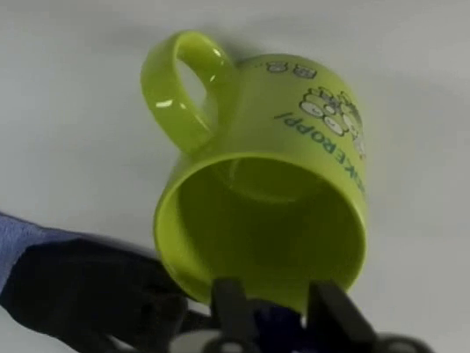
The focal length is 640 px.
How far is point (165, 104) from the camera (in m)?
0.254
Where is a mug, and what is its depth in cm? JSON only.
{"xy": [261, 216], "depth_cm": 34.1}
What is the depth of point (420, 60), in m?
0.302
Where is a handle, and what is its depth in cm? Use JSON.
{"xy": [186, 121], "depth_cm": 25.4}
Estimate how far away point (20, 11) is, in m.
0.327
